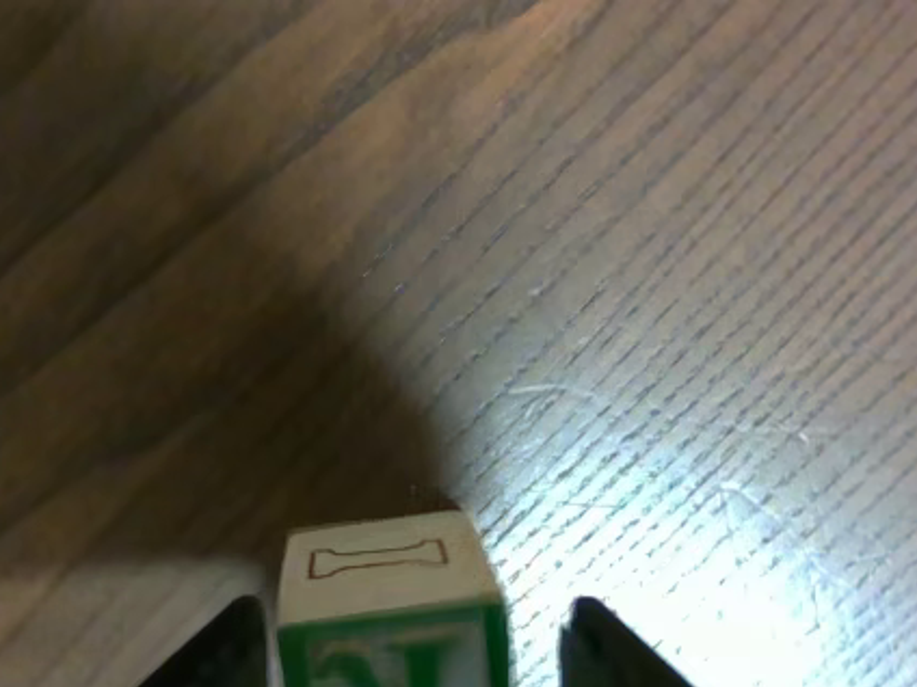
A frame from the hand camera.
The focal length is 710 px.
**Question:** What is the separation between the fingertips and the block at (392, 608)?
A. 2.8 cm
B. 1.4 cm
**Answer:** B.

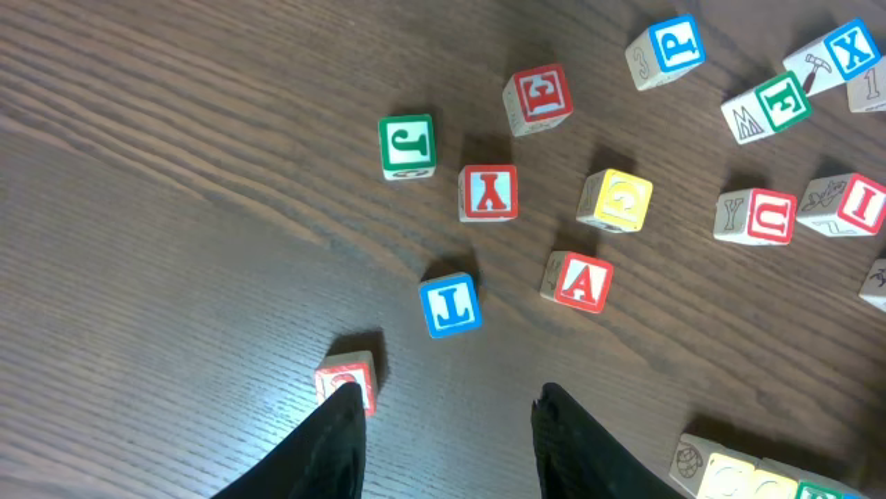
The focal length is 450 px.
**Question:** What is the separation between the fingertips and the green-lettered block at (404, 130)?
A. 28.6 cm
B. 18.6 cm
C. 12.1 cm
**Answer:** B.

